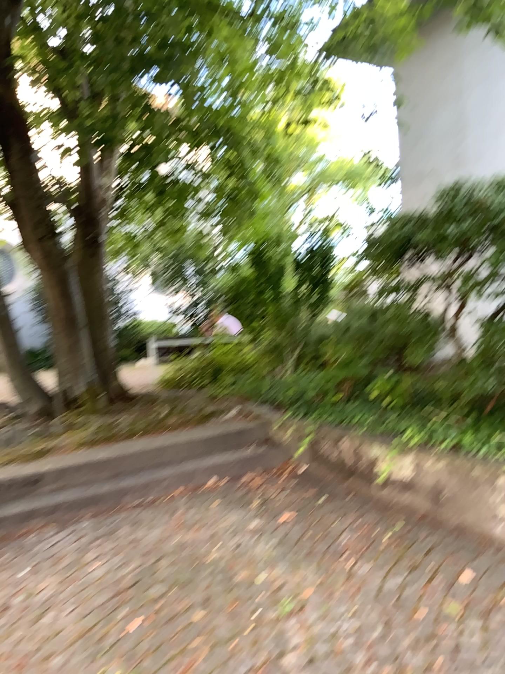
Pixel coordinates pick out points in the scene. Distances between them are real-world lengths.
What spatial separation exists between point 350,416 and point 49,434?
248cm

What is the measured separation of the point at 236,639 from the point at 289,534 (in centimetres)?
90

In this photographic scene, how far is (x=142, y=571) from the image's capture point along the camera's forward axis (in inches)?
108

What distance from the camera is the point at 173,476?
401 centimetres

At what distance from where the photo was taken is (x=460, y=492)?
10.4ft

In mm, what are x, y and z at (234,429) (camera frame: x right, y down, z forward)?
(-144, 827, 4648)

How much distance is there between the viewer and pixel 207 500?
3586mm

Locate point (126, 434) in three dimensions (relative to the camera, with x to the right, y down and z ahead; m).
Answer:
(-1.03, 0.86, 4.60)

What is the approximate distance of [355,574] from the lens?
8.18ft

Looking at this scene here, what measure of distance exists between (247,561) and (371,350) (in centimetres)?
239

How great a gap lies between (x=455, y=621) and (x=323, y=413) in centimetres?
229

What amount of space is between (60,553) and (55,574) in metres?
0.24

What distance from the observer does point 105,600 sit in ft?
8.18

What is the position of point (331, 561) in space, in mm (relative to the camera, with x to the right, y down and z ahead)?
(378, 1090, 2635)

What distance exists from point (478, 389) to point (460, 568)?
3.78 feet

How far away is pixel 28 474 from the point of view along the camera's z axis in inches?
152

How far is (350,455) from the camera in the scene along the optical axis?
4.16 meters

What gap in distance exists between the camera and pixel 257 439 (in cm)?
464
